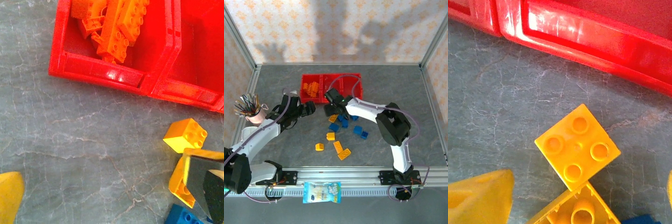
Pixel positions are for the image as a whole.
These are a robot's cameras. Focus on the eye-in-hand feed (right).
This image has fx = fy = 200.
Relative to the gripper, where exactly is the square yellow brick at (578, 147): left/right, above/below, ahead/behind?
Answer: left 0.006 meters, up 0.011 meters, forward 0.010 meters
